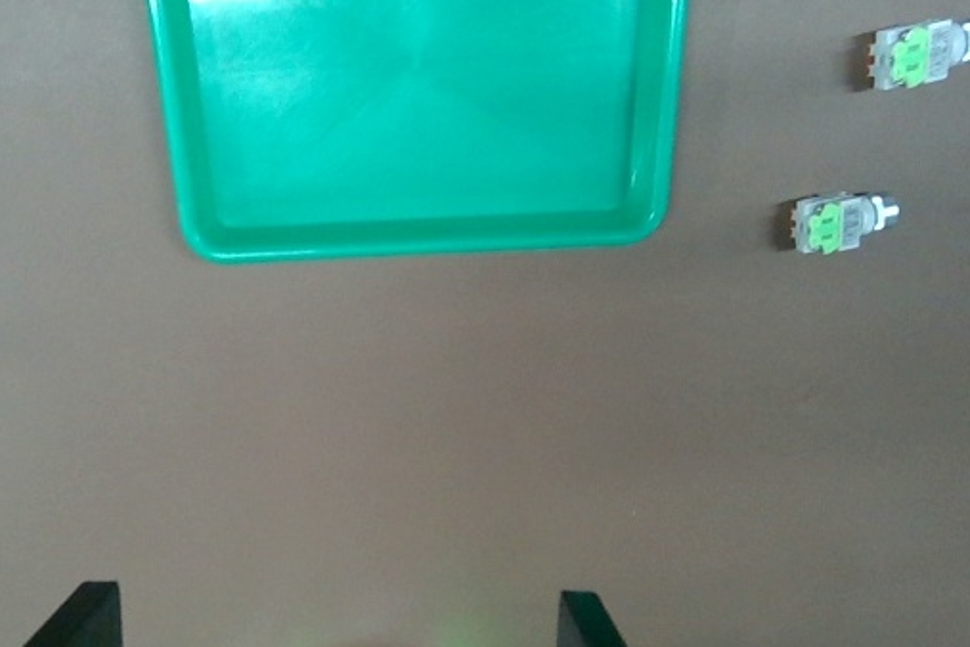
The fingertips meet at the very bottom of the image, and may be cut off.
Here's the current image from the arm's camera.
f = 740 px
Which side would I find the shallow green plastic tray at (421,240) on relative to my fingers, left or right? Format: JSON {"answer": "right"}
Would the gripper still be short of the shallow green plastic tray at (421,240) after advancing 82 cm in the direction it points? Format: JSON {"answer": false}
